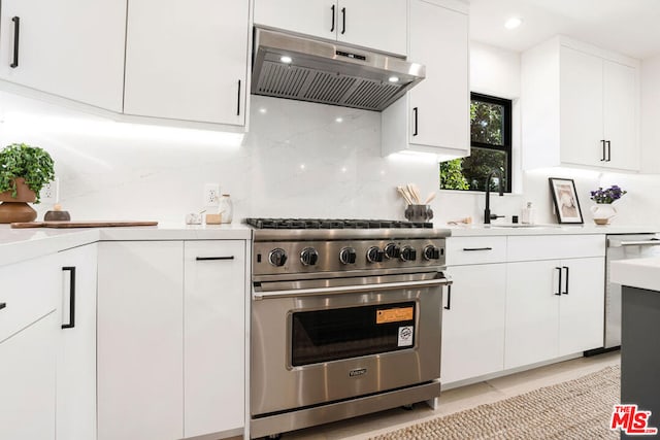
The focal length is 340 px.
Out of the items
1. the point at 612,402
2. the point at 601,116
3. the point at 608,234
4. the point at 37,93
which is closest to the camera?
the point at 37,93

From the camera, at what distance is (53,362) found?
0.96 meters

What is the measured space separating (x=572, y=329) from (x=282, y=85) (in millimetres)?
2558

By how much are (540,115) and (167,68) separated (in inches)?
114

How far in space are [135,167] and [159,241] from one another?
0.79 m

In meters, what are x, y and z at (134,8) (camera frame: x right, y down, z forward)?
(-0.93, -1.00, 1.62)

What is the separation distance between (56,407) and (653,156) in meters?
4.49

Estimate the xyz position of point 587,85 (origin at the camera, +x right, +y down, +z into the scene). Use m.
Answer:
(2.21, -1.16, 2.94)

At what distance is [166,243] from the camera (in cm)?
141

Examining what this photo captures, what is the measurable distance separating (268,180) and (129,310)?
1121 mm

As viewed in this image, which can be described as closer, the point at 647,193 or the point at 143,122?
the point at 143,122

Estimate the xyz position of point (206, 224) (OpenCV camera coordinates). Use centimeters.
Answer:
(-70, 2, 195)

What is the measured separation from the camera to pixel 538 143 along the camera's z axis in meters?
2.95

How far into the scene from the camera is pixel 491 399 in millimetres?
1992

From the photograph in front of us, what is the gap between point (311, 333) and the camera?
5.25ft

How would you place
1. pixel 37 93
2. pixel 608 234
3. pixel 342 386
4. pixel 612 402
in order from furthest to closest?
pixel 608 234
pixel 612 402
pixel 342 386
pixel 37 93

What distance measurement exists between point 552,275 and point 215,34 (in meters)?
2.51

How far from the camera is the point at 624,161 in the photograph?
316 centimetres

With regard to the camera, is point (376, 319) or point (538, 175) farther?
point (538, 175)

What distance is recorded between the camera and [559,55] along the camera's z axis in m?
2.80

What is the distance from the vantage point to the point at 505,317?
83.0 inches

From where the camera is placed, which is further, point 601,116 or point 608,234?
point 601,116

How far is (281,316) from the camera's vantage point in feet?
5.06
